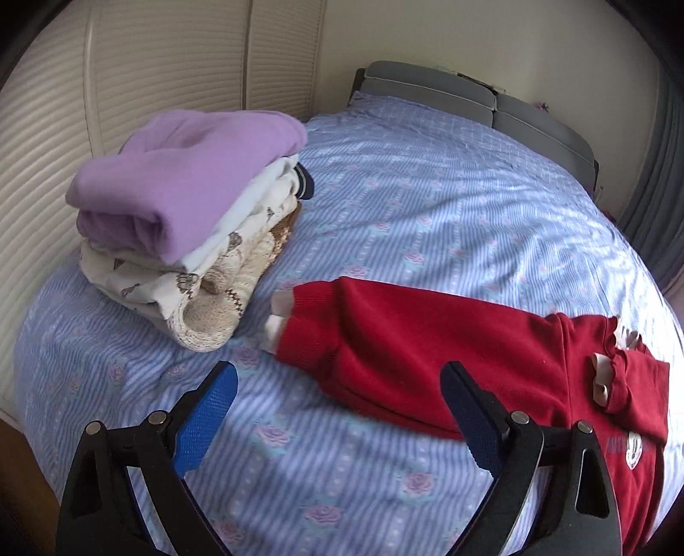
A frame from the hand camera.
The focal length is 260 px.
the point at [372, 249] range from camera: 11 inches
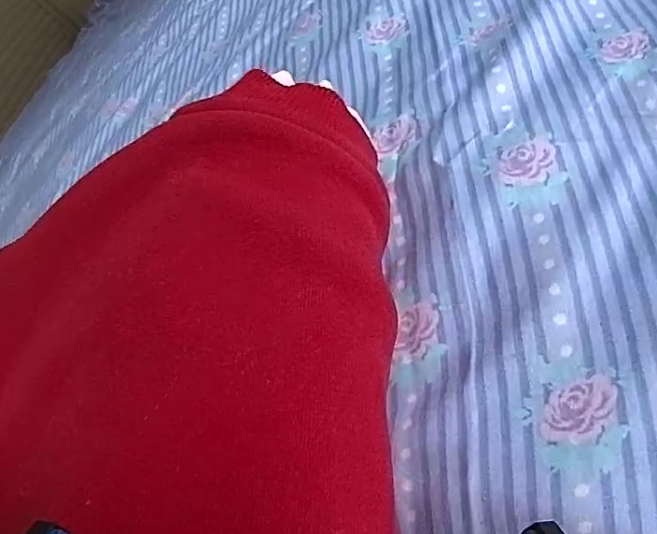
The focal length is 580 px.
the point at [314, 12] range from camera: 13 inches
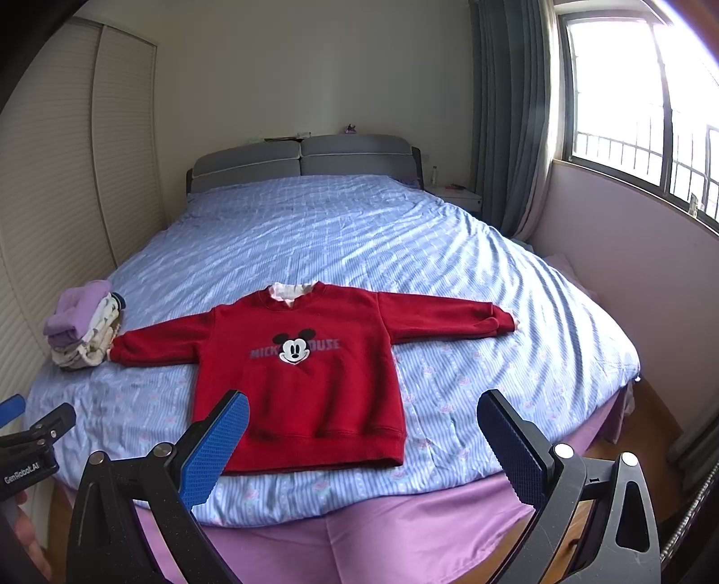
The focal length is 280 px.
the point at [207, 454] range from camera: 3 inches
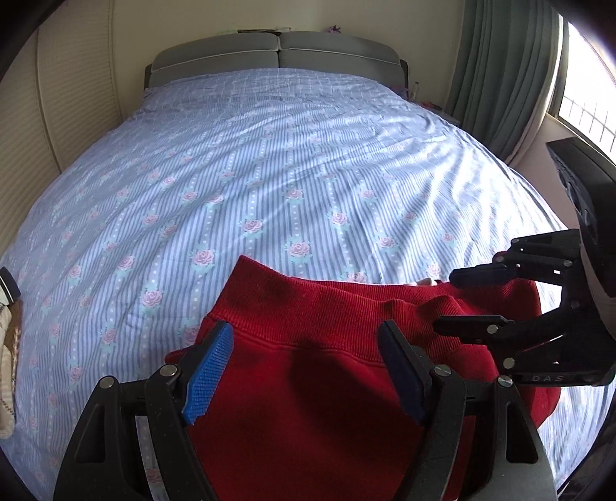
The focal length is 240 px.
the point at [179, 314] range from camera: 8 inches
